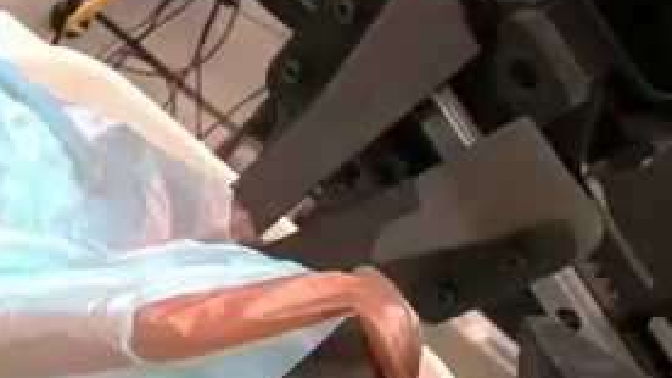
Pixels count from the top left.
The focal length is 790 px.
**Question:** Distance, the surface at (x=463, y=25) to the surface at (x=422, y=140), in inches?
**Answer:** 1.0 in.

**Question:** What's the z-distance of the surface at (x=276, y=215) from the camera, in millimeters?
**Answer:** 161 mm.

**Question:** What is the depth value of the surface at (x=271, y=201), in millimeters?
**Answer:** 161 mm.

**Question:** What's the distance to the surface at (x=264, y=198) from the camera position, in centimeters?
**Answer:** 16.2 cm.

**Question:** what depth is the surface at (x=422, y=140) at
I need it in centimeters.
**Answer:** 16.1 cm.

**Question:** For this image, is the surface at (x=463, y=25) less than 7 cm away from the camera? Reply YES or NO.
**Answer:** NO.

